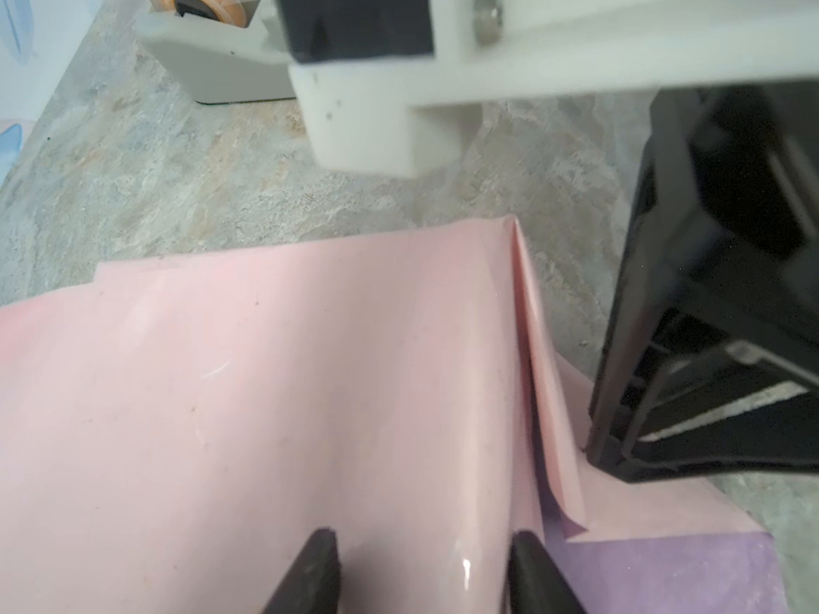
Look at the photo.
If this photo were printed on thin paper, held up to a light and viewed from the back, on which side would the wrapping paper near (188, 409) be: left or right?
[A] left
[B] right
B
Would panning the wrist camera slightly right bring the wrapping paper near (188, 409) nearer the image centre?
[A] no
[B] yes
A
